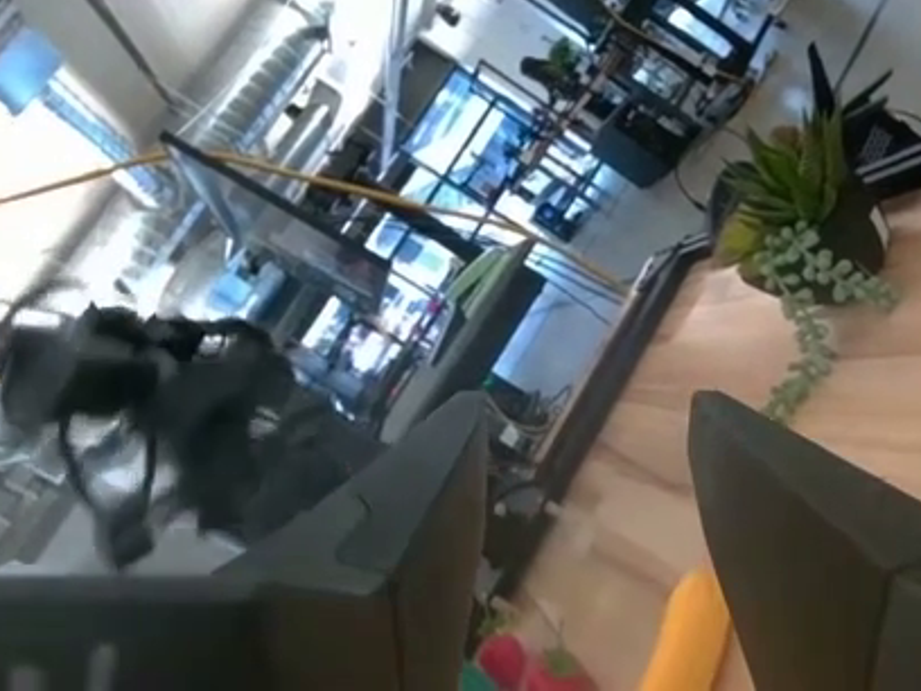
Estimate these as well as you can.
does the gripper need to shift right to line up with the leafy plant near (x=797, y=265)
True or false?
Answer:
true
How much approach distance remains between the fingertips and the leafy plant near (x=797, y=265)?
Answer:
13.2 inches
